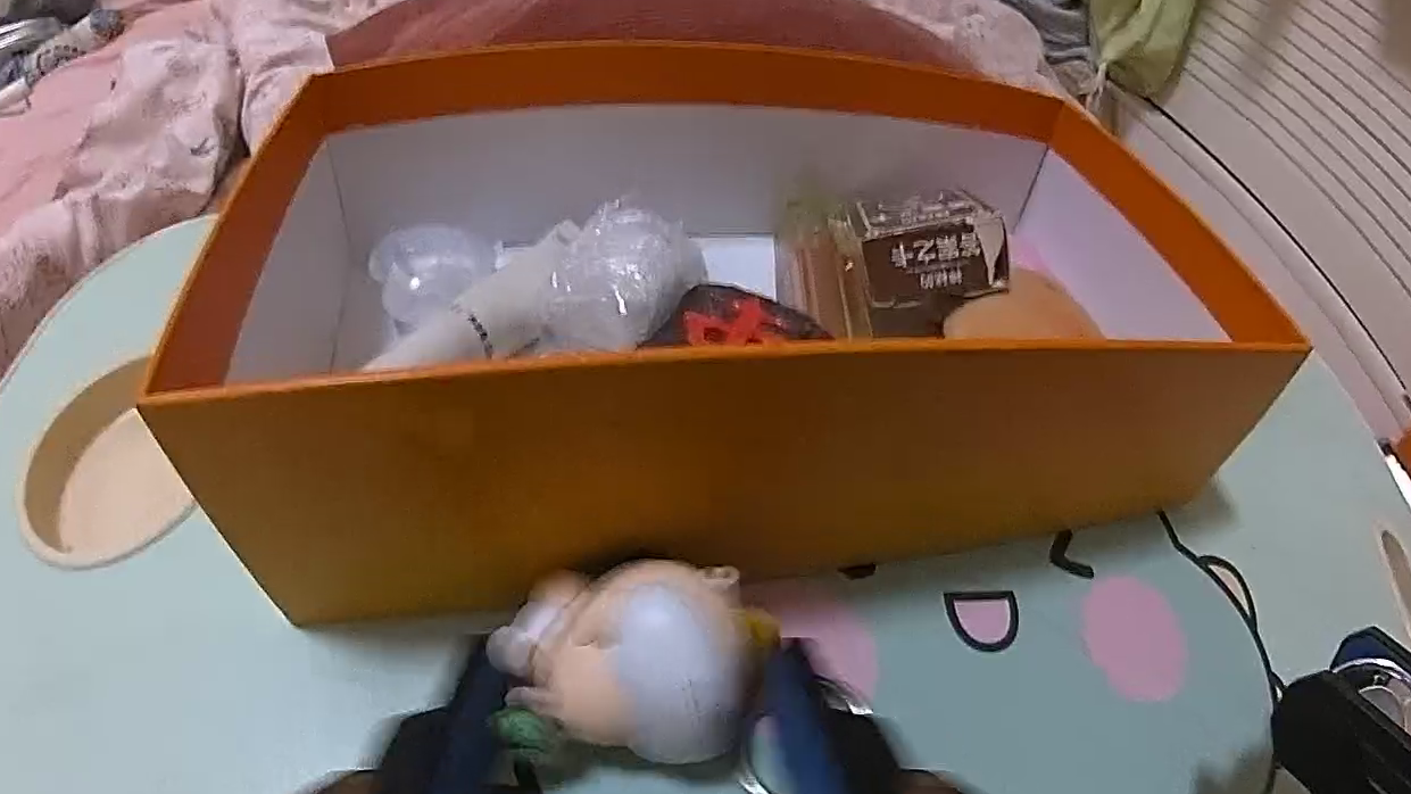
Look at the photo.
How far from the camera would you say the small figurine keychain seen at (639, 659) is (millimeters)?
Around 98 millimeters
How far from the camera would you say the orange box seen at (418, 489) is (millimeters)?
Around 101 millimeters
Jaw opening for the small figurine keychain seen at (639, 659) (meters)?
Around 0.029 meters
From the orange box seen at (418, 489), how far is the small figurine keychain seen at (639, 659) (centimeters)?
Around 4.1 centimeters
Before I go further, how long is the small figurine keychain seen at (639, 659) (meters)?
Around 0.042 meters
